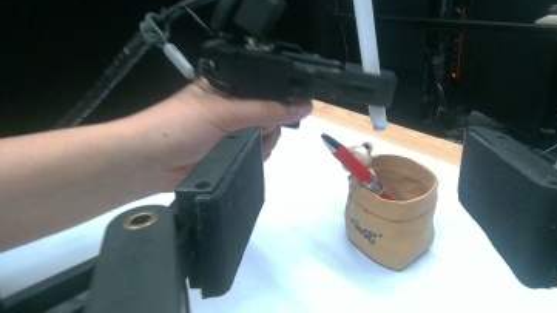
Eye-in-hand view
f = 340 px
Q1. More than 5 cm wide: is that true of the pouch? Format: JSON
A1. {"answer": true}

Q2. Can you tell me which is farther away, the white marker or the pouch? Format: JSON
A2. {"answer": "pouch"}

Q3. Based on this photo, what's the distance between the white marker @ (364, 19) and the red pen @ (346, 158) in centimeters? Format: JSON
A3. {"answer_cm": 10.5}

